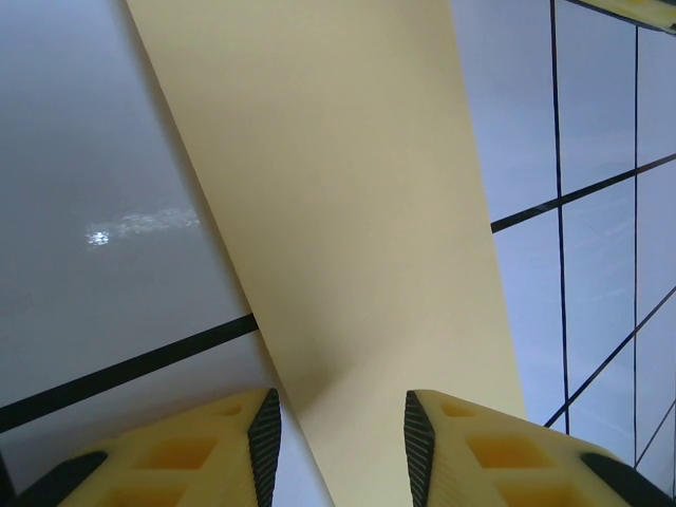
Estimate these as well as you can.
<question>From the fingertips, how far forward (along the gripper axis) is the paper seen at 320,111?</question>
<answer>0.035 m.</answer>
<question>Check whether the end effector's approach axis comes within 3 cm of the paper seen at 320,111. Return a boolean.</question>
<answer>False</answer>
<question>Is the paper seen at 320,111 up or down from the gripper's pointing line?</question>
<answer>Up.</answer>
